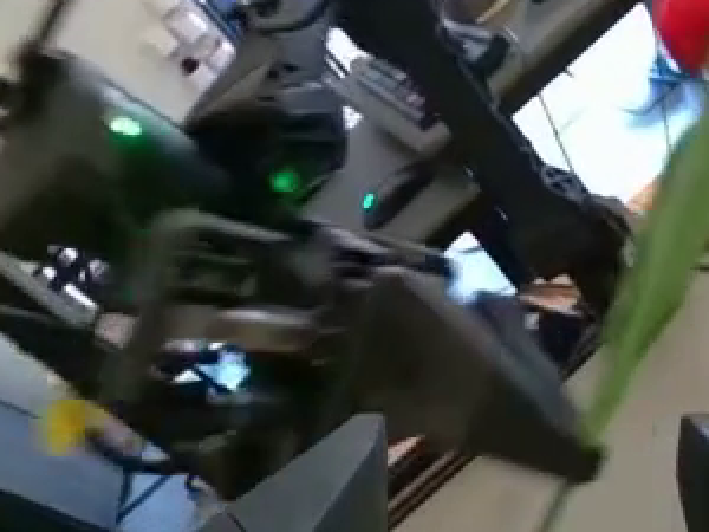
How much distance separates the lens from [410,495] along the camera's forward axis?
0.754 metres

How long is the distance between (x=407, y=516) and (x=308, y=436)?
55.1 centimetres

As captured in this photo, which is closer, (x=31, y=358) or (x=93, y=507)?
(x=31, y=358)

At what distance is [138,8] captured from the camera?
124.84 inches

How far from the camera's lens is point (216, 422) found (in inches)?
8.83

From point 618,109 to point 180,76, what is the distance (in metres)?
1.731

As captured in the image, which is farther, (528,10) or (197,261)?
(528,10)

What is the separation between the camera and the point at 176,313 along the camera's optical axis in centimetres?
20.0

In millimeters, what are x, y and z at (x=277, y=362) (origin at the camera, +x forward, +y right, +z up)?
(224, -21, -28)

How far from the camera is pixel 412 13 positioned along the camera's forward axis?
55.6cm

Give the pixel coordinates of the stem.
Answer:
[655,294]

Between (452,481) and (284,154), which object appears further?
(452,481)

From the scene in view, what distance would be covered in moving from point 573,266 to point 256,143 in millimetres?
429

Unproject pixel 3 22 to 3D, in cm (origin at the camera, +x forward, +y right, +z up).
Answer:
(311.0, -126.1, 88.5)

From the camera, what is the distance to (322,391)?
0.224 meters

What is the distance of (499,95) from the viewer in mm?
997

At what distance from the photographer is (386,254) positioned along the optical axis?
0.865ft

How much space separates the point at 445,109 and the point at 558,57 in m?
0.493
